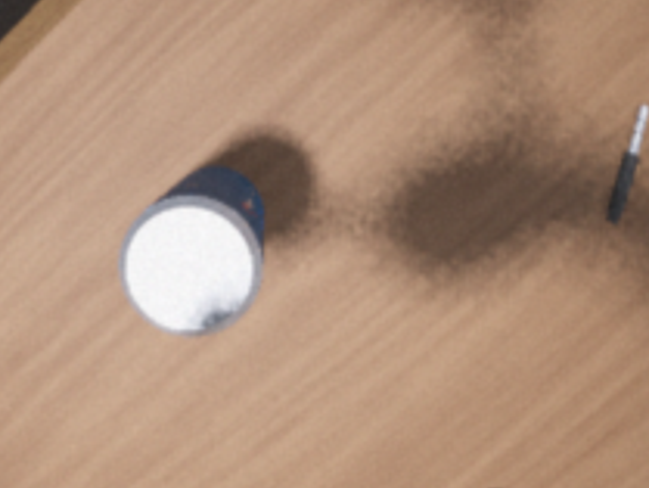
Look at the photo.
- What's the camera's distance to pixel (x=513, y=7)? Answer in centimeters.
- Roughly 36.5 centimeters from the viewpoint.
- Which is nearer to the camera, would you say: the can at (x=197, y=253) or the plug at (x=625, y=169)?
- Going with the can.
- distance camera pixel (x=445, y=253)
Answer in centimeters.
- Pixel (x=445, y=253) sits about 38.9 centimeters away.
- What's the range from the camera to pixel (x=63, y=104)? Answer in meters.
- Roughly 0.355 meters from the viewpoint.
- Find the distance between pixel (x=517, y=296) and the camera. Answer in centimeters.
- 39.8 centimeters, roughly.
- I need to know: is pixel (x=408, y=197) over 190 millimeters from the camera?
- Yep.
